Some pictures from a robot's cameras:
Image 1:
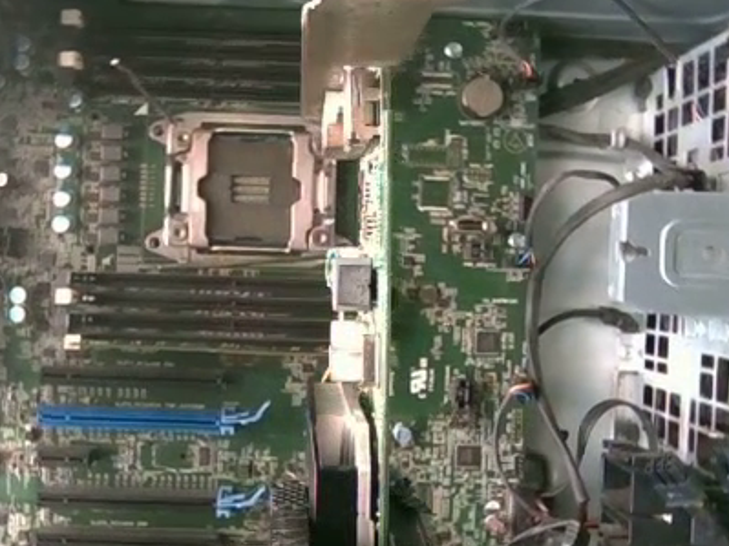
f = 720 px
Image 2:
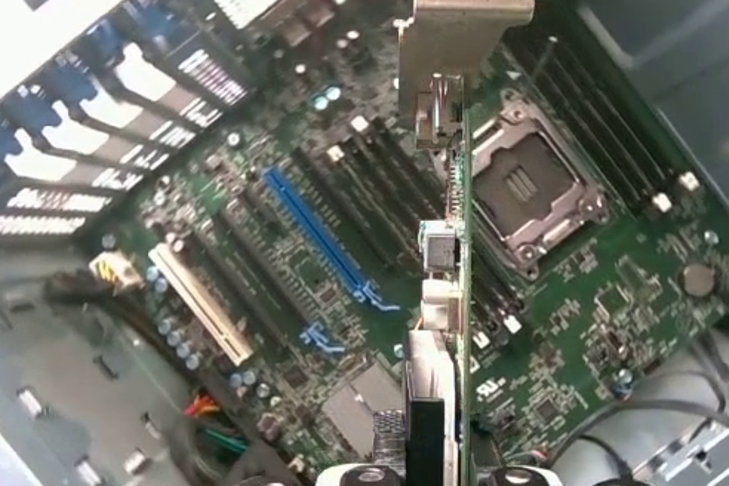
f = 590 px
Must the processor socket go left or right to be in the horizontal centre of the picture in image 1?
right

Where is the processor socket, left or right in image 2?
right

